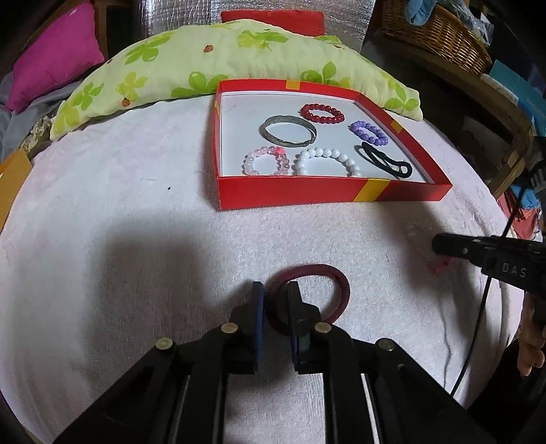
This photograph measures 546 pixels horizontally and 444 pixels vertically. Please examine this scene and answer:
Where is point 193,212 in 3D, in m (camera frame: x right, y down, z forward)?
(-0.062, -0.017, 0.154)

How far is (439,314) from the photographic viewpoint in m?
0.124

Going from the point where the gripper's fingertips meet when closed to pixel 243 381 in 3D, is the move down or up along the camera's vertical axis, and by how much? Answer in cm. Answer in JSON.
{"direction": "down", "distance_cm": 4.8}

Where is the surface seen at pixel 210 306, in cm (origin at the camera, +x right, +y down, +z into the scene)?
(-3.8, 4.3, 11.7)

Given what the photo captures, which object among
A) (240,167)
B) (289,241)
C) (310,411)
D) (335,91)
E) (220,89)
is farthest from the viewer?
(335,91)

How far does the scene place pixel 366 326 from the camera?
11.8 centimetres

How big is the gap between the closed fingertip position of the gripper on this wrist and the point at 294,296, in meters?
0.027

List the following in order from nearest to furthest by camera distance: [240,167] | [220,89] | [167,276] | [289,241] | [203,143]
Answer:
[167,276] → [289,241] → [240,167] → [203,143] → [220,89]

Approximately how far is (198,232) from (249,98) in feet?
0.819

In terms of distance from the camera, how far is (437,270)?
14.7cm

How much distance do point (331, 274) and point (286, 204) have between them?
2.52 inches

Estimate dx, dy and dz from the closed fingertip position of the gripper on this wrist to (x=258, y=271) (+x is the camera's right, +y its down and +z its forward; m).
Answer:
(-0.009, -0.011, 0.003)

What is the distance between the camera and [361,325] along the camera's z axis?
11.8cm

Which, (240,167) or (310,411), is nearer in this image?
(310,411)

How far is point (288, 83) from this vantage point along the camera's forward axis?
0.297 meters

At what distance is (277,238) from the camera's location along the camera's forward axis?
149 millimetres

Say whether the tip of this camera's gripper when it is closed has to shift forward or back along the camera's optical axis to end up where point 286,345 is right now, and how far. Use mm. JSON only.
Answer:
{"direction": "back", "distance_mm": 21}

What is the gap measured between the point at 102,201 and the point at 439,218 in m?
0.358

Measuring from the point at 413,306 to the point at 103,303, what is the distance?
0.225 metres

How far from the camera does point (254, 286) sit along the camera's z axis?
11.5 centimetres

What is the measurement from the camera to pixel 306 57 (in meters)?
0.279

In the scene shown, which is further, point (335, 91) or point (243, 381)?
point (335, 91)

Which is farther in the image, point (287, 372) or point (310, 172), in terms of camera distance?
point (310, 172)

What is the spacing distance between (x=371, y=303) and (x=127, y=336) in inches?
6.37

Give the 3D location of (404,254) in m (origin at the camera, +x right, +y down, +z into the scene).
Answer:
(0.112, 0.017, 0.151)

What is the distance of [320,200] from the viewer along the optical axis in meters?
0.165

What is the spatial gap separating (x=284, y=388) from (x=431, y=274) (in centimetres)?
15.2
